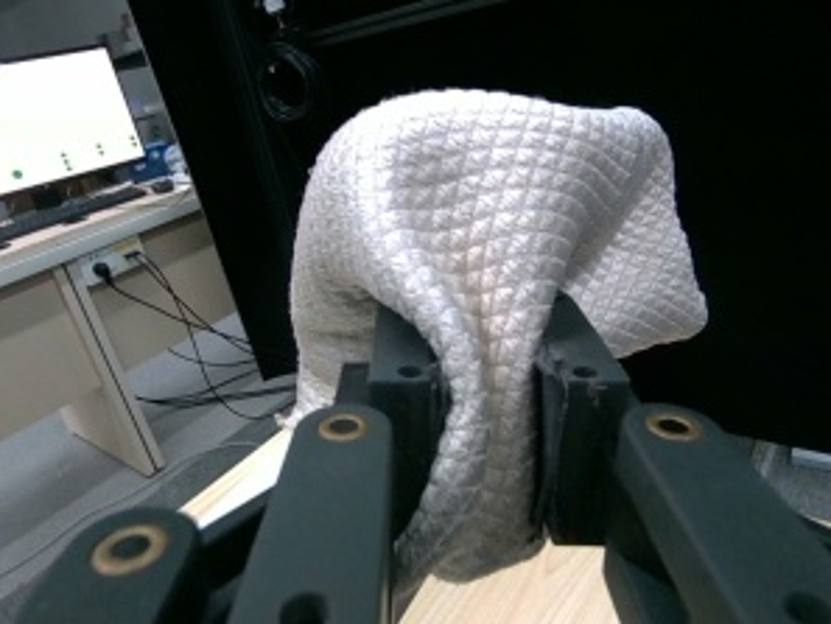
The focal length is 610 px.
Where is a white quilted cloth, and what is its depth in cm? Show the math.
Pixel: (488, 233)
Endpoints: (484, 571), (510, 96)
Span in pixels = √((510 − 484)² + (571 − 96)²) = 476 px
Physical span ≈ 7.3 cm
Distance from the camera = focal length × physical span ÷ span in pixels = 610 × 7.3 ÷ 476 = 9.4 cm
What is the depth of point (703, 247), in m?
1.073
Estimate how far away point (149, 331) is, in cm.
171.9
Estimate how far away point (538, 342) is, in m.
0.091
